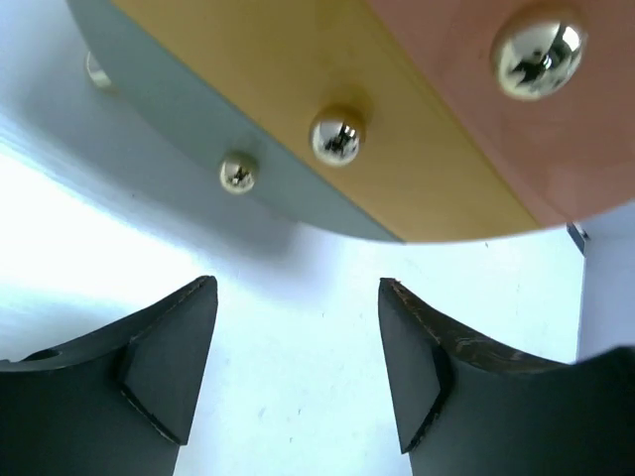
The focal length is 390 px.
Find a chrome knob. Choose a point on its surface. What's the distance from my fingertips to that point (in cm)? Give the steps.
Where the fingertips would meet: at (296, 285), depth ≈ 14.9 cm
Chrome knob: at (537, 57), depth ≈ 9.7 cm
Forward = object depth − fingertip depth = 9.7 − 14.9 = -5.2 cm
Right of the fingertips ≈ 6.3 cm
Down from the fingertips ≈ -6.3 cm
Straight-line distance = √(forward² + right² + down²) = √((-5.2)² + 6.3² + (-6.3)²) = 10.3 cm
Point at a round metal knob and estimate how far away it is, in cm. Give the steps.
Position in the image: (239, 169)
Edges: (234, 194), (242, 154)
Size in the image = √((242 − 234)² + (194 − 154)²) = 41 px
Physical size ≈ 2.2 cm
Distance = focal length × physical size / size in the image = 390 × 2.2 / 41 = 20.9 cm
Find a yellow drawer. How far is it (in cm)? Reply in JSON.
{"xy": [288, 59], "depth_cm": 13.5}
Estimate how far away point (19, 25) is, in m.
0.204
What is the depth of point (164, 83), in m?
0.173
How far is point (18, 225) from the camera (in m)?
0.199
